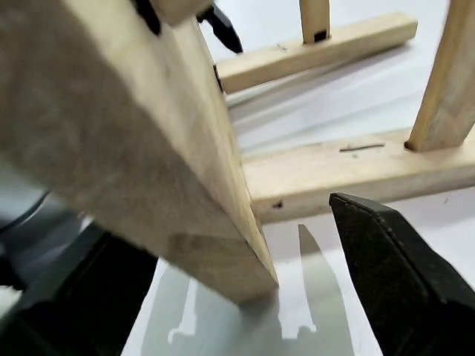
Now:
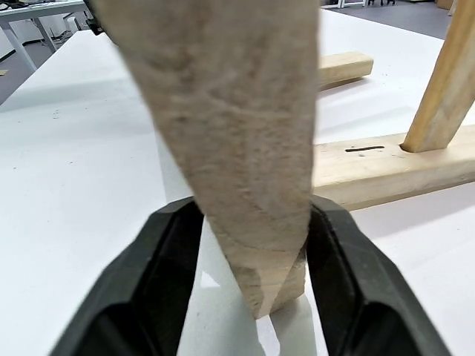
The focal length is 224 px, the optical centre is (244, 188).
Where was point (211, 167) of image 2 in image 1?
moved
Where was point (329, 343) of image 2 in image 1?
on the gripper
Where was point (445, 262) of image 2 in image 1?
out of view
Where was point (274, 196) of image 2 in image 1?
moved
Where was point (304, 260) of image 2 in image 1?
on the gripper
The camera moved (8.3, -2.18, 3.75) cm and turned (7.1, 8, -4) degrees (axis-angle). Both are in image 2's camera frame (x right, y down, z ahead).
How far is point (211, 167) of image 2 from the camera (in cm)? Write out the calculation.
In image 1: it moved, so can't triangulate
Depth by eye ≈ 5.6 cm
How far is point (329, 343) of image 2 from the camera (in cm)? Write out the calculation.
In image 1: it moves with the camera, so can't triangulate
Depth by eye ≈ 6.6 cm
